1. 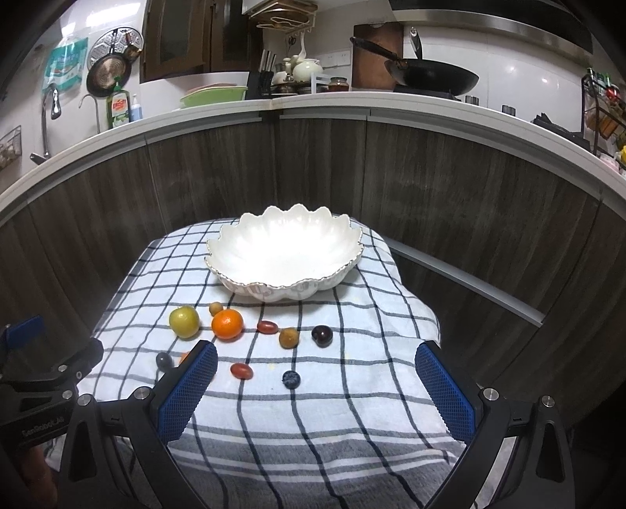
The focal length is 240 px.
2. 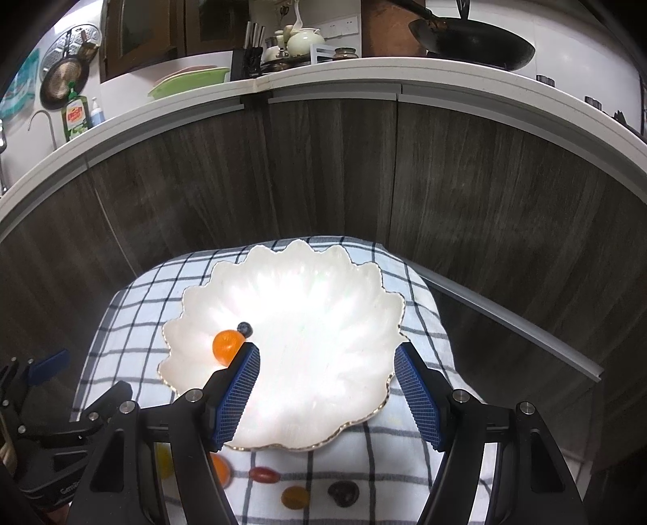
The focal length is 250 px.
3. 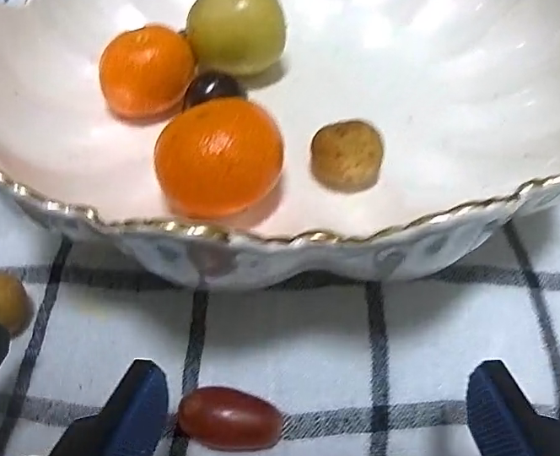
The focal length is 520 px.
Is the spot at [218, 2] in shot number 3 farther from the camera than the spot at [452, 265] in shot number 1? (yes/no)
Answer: No
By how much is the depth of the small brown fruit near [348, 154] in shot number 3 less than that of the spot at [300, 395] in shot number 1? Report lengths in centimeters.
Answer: 6.6
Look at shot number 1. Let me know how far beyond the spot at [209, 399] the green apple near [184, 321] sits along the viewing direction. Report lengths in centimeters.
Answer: 5.9
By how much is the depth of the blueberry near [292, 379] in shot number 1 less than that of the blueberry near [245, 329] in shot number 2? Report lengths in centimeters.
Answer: 5.1
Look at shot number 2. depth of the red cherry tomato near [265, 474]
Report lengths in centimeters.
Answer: 17.9
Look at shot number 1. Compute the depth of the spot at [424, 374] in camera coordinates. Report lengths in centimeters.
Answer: 9.5
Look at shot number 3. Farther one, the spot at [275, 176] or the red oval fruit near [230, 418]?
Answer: spot at [275, 176]
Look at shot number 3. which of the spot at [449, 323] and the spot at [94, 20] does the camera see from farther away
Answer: spot at [94, 20]
